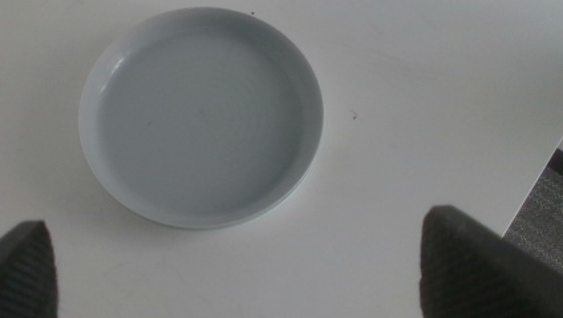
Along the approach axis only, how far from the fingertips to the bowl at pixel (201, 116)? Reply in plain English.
Around 341 millimetres forward.
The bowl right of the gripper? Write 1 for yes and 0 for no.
0
